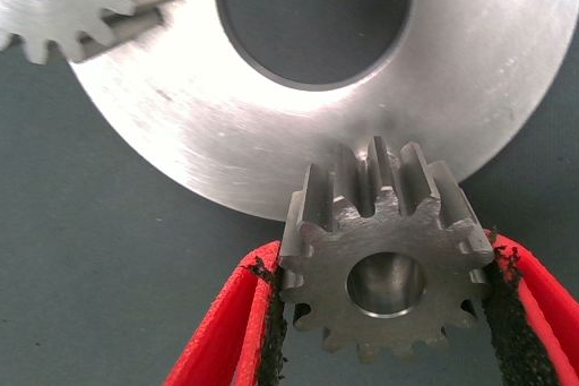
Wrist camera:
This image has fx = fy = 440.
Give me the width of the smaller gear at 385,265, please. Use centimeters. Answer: 3.8 centimeters wide.
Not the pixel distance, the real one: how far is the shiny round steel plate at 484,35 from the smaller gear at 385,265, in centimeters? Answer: 6.5 centimeters or so.
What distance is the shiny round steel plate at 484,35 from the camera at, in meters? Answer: Maybe 0.114 meters.
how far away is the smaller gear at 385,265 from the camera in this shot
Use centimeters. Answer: Estimated at 9.0 centimeters.
